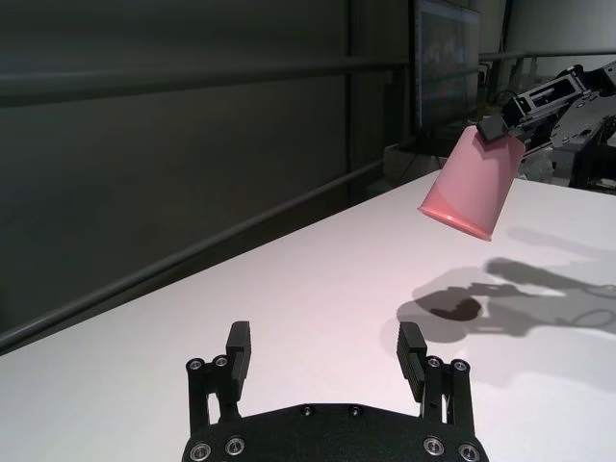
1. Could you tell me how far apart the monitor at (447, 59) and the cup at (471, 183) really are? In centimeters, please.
I get 102 centimeters.
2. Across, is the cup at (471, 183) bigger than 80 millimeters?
no
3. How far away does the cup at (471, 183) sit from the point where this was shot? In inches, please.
It's about 12 inches away.
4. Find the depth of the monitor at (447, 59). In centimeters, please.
Roughly 115 centimeters.
